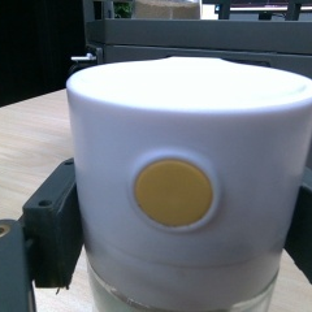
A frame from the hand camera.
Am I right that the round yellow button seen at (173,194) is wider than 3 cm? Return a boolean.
False
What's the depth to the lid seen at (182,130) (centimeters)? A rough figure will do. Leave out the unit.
5
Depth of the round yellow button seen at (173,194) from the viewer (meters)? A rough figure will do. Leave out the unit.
0.06
